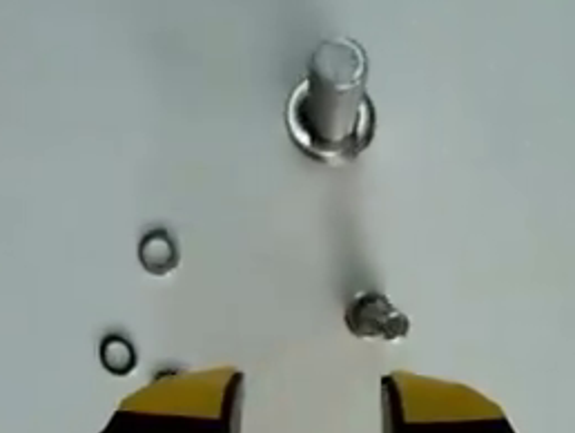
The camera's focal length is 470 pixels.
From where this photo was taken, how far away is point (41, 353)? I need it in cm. About 19.5cm from the camera.
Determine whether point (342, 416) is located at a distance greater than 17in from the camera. no
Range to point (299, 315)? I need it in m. Close to 0.193m.
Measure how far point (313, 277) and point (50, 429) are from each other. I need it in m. The distance is about 0.146m.
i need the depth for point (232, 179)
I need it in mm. I'd say 203mm.
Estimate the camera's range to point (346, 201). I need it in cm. About 19.9cm.
